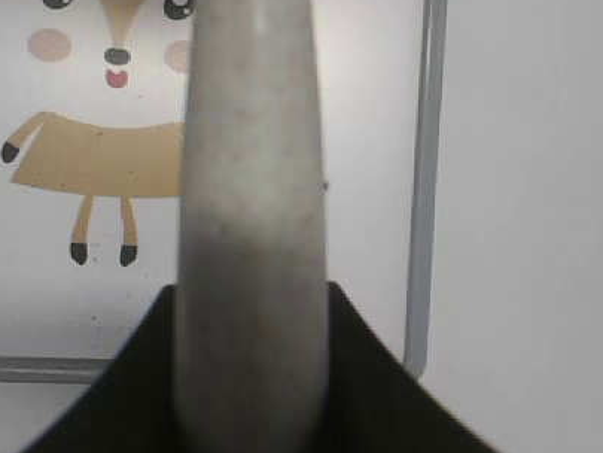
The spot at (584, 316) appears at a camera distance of 27.2 cm.
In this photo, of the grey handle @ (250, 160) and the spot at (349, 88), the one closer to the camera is the grey handle @ (250, 160).
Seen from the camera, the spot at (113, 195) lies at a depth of 23.8 cm.
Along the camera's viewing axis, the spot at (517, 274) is 26.7 cm out.
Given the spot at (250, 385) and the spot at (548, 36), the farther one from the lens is the spot at (548, 36).
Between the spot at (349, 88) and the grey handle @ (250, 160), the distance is 17.1 cm.
